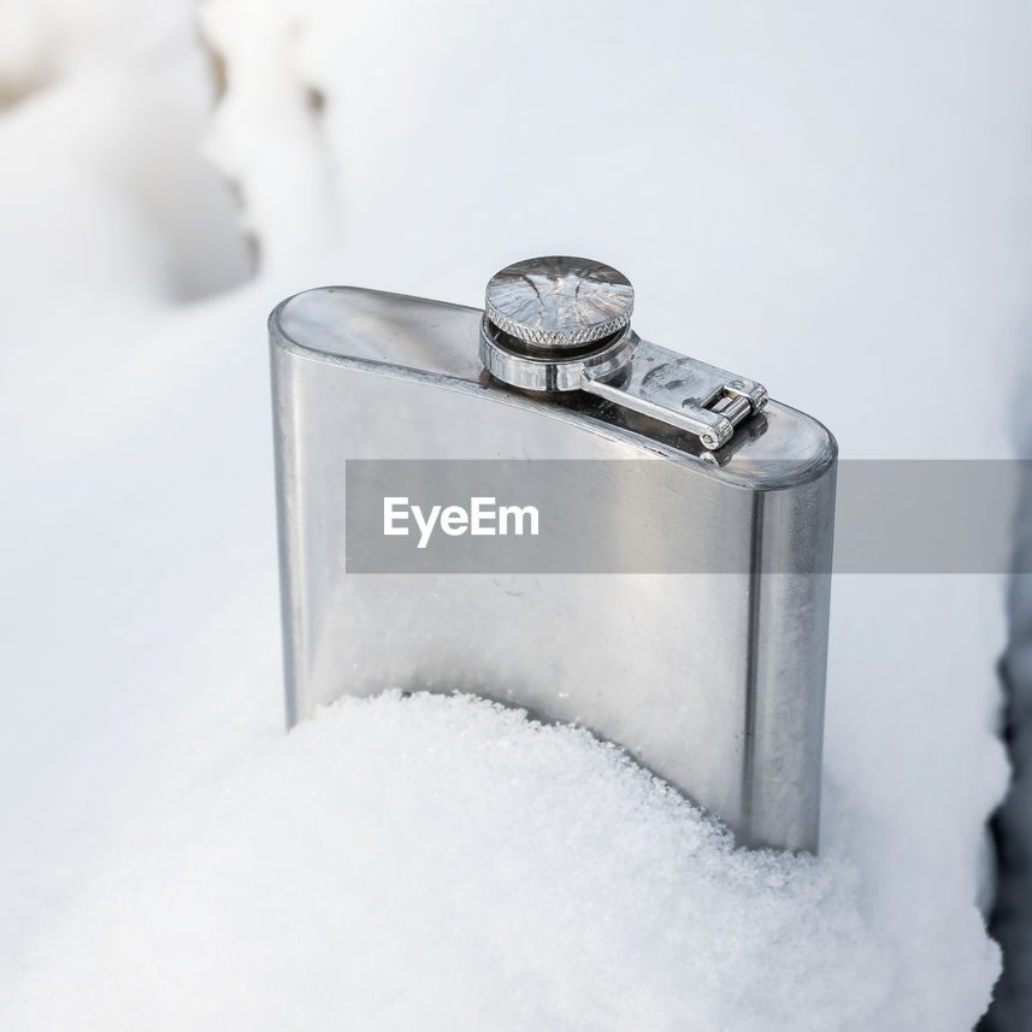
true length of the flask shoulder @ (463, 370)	3.5 inches
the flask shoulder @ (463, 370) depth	15.3 inches
